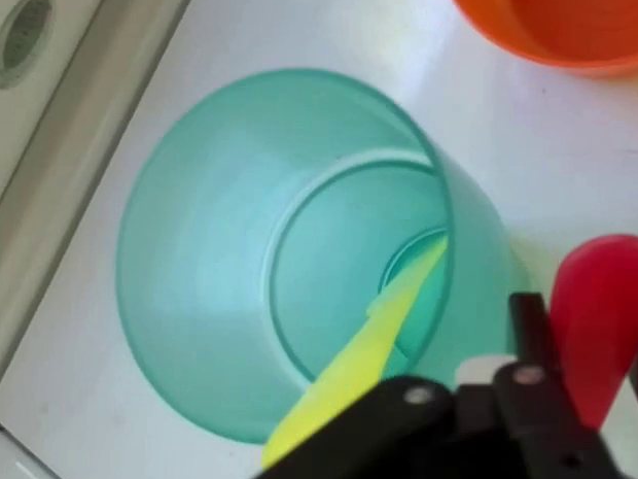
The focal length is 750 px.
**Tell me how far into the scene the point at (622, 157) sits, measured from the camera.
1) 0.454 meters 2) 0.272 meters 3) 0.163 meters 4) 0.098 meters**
2

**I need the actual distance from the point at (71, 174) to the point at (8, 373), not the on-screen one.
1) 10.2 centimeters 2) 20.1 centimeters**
1

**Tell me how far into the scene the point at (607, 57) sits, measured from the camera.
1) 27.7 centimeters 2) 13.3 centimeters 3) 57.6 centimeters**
1

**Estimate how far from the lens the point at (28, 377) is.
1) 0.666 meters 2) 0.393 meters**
2

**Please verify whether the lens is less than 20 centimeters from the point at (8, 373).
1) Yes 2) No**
2

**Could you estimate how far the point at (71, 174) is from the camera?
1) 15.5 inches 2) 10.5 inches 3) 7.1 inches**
1

